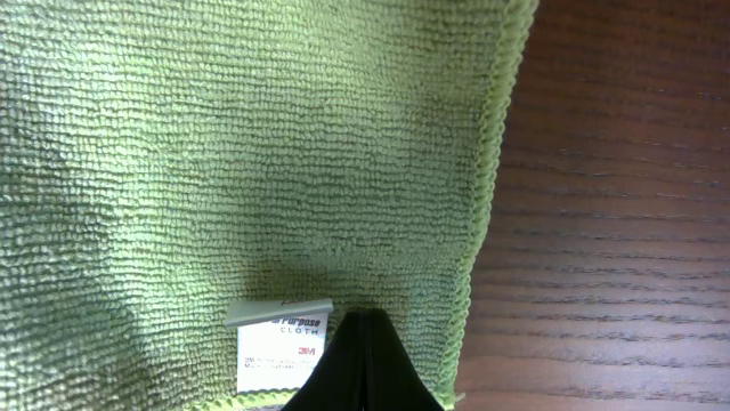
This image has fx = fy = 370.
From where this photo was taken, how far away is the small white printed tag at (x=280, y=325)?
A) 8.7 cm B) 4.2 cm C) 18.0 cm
A
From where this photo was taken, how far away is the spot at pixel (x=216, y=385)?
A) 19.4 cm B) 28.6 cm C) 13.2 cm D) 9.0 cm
D
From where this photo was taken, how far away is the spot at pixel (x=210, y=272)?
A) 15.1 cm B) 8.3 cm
B
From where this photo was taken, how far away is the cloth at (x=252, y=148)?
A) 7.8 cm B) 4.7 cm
A
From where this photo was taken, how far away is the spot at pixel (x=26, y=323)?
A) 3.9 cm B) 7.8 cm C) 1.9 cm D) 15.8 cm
B
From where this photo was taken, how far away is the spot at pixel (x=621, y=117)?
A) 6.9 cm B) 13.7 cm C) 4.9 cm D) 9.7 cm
D
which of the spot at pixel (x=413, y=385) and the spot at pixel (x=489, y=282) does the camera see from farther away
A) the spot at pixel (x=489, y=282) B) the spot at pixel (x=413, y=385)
A
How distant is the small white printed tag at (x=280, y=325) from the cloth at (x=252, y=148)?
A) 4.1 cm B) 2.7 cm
A
